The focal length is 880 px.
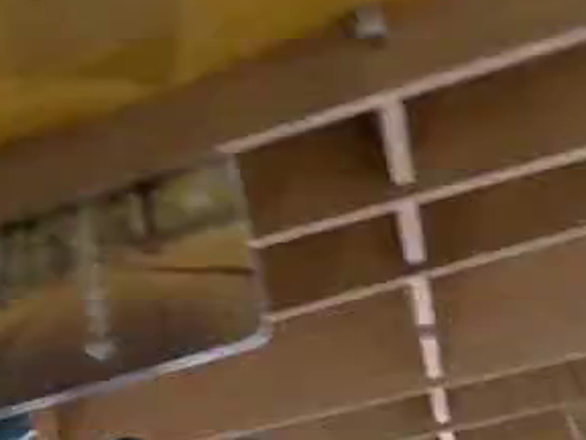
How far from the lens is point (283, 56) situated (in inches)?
6.42

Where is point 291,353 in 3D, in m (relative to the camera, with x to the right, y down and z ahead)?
(-0.001, 0.037, 0.245)

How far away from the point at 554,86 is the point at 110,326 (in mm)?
99

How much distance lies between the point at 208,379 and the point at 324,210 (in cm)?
8.4

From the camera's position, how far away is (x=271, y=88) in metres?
0.16

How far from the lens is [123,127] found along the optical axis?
16.4 cm

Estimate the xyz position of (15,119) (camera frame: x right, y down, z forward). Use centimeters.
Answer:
(-5.4, -2.0, 16.6)

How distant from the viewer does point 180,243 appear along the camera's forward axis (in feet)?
0.49

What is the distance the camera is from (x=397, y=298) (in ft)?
0.82

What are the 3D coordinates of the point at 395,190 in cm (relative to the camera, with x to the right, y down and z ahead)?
(1.9, -0.6, 17.9)

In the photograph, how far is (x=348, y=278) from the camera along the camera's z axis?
202 millimetres

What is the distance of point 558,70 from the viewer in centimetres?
18.4

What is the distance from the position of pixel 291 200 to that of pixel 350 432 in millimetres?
104

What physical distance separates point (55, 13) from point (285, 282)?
79 mm

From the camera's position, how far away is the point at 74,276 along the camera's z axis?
0.496ft

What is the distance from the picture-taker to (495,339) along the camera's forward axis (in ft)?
0.79
